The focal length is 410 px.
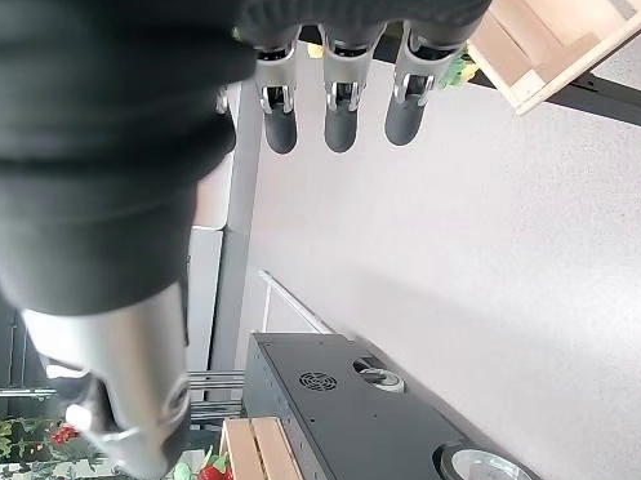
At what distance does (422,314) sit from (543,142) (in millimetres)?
505

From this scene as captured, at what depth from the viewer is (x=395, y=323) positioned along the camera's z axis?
4.045 feet

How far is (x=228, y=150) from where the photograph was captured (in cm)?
6.8

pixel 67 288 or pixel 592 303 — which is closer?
pixel 67 288

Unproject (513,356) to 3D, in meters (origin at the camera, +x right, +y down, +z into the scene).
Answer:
(0.362, 0.220, 0.804)

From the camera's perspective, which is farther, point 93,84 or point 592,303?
point 592,303

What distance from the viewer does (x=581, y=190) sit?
0.724 metres

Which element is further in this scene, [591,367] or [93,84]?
[591,367]

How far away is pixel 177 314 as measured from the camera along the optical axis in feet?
0.232

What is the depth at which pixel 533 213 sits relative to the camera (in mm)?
809

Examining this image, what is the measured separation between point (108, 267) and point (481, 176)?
0.996 meters

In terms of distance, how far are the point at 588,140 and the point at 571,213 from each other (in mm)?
123

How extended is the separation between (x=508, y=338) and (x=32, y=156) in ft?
2.936

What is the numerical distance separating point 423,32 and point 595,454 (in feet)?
2.425

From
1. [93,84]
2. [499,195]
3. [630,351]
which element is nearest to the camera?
[93,84]

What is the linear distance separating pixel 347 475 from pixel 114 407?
2.047 feet

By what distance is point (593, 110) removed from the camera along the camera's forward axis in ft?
1.674

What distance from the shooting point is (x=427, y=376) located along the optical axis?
3.455 feet

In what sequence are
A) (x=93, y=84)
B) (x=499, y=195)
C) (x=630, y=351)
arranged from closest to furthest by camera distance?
1. (x=93, y=84)
2. (x=630, y=351)
3. (x=499, y=195)

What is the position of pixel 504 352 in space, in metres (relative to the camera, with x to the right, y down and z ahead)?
(0.355, 0.220, 0.827)

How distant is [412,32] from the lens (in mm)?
125

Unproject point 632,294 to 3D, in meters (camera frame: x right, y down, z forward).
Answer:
(0.442, 0.079, 0.623)

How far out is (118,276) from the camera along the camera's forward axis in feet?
0.193
